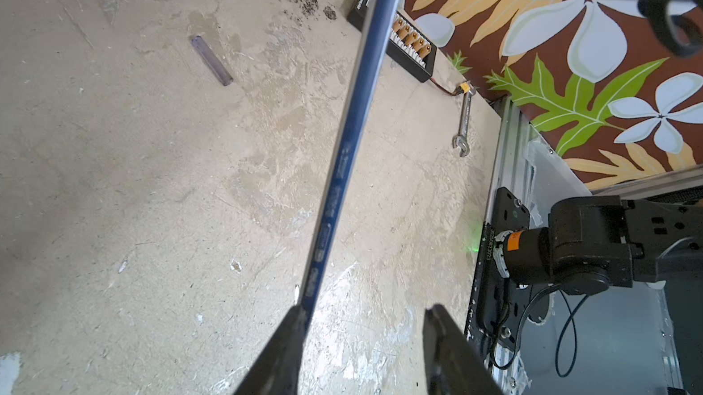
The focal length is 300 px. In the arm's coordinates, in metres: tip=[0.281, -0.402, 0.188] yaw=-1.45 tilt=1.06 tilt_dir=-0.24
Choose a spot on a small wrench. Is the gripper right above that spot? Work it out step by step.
Small wrench: pixel (460, 140)
Spot straight below the gripper: (242, 322)
Offset right in the image ≈ 0.270 m
Offset up in the image ≈ 0.225 m
Image right, in the arm's axes = (cos(yaw), sin(yaw)) = (cos(-1.45), sin(-1.45)) = (0.121, -0.993)
Image up, in the arm's axes = (-sin(yaw), cos(yaw)) = (0.993, 0.121)
Move = offset right * image right + offset up * image up = 0.270 * (0.121, -0.993) + 0.225 * (0.993, 0.121) = (0.256, -0.241) m
Target = tip + move = (0.281, -0.402) + (0.256, -0.241) = (0.537, -0.643) m
Distance to move = sqrt(0.256^2 + (-0.241)^2) = 0.352 m
Lined up (within 0.02 m)? 0.352 >= 0.02, so no
